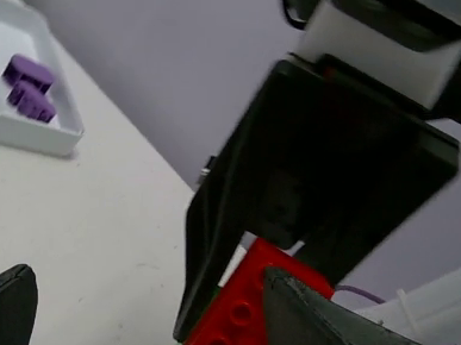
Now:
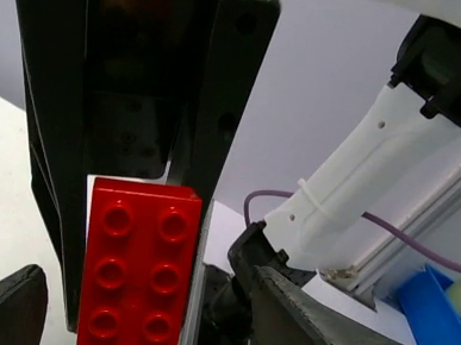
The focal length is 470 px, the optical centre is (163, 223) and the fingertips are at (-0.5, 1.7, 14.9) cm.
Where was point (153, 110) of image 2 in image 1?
[302, 194]
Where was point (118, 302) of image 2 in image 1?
[234, 337]
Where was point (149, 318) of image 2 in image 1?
out of view
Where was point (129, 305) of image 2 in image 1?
[241, 343]
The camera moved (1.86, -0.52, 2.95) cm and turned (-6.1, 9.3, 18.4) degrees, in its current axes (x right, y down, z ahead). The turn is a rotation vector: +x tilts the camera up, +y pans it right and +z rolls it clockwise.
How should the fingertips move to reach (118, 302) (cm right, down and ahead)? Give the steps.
Same point in image 1: (234, 337)
Lens distortion: small
With the camera's turn undone = (234, 337) rotated by (6.1, -9.3, -18.4) degrees = (181, 269)
Disparity in x = 181 − 118 = 63 px
Pixels from centre = 181 − 163 = 18 px
Depth = (focal length × move right − pixels from centre × move ahead) ÷ disparity = (470 × 1.86 − 18 × 2.95) ÷ 63 = (874.2 − 53.1) ÷ 63 = 821.1 ÷ 63 = 13.0 cm
Right of the camera = (x − centre x) × depth ÷ focal length = (118 − 163) × 13.0 ÷ 470 = -1.2 cm
Down from the camera = (y − centre y) × depth ÷ focal length = (302 − 223) × 13.0 ÷ 470 = 2.2 cm
From the fingertips = (right, down, depth) − fingertips = (-1.2, 2.2, 13.0) − (-0.5, 1.7, 14.9) = (-0.7, 0.5, -1.9) cm
If I closed now, would that point be between the fingertips? maybe
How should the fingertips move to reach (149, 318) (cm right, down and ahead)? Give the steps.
Same point in image 1: out of view, so can't triangulate
Depth by eye ≈ 13.9 cm
Right of the camera = (x − centre x) × depth ÷ focal length = (149 − 163) × 13.9 ÷ 470 = -0.4 cm
Down from the camera = (y − centre y) × depth ÷ focal length = (318 − 223) × 13.9 ÷ 470 = 2.8 cm
From the fingertips = (right, down, depth) − fingertips = (-0.4, 2.8, 13.9) − (-0.5, 1.7, 14.9) = (0.1, 1.1, -1.0) cm
If I closed now, would that point be between the fingertips? yes
